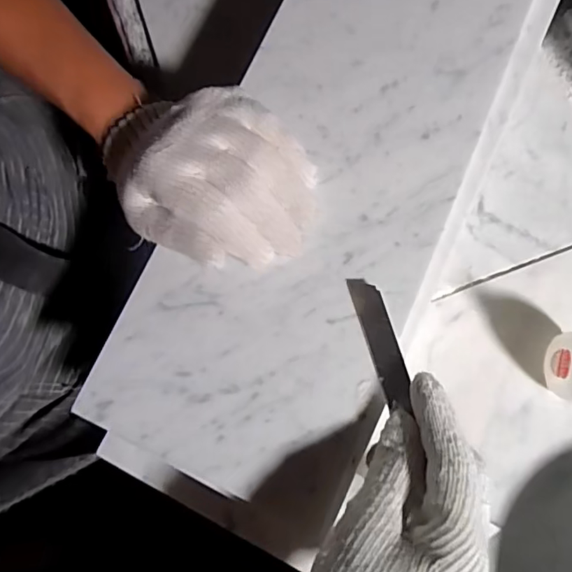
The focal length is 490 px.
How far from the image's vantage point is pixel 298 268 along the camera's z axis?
288 mm

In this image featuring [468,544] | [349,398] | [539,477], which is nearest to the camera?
[468,544]

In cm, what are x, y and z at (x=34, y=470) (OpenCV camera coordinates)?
(-25.1, 18.1, 56.4)

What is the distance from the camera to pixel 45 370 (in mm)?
439

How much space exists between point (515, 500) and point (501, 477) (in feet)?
0.055

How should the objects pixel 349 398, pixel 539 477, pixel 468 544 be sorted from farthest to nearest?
1. pixel 539 477
2. pixel 349 398
3. pixel 468 544

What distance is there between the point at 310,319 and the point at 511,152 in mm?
216

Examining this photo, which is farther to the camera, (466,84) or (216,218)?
(466,84)

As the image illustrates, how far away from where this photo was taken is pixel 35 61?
0.310m

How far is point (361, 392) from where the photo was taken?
28.0 centimetres

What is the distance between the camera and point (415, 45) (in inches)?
11.43

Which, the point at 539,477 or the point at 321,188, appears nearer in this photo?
the point at 321,188

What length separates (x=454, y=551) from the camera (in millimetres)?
223

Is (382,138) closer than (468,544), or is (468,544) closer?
(468,544)

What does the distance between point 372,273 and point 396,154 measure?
7.5 cm

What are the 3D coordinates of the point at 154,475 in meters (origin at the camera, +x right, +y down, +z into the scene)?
(-0.079, 0.115, 0.339)

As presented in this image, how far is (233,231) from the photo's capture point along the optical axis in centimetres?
25.9

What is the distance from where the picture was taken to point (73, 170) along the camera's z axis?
17.09 inches

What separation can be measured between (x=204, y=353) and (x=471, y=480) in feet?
0.502

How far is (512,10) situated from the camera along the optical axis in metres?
0.287

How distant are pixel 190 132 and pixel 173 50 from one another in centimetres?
18.7

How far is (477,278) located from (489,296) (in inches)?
0.61

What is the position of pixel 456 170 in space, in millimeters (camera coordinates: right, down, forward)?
(103, -70, 282)
